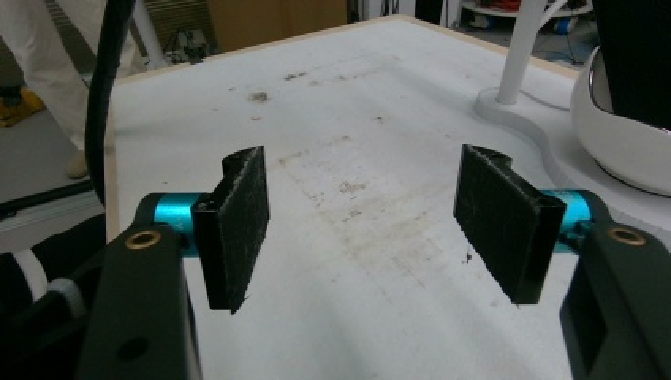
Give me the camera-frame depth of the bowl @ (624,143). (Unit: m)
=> 0.217 metres.
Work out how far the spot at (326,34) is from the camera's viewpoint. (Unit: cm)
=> 61.1 centimetres.
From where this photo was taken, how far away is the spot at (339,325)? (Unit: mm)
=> 193 millimetres.
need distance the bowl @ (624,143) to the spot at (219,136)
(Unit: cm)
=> 33.8 centimetres.
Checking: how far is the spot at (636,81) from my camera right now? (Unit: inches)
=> 9.5 inches.
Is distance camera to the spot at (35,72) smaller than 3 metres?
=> Yes.
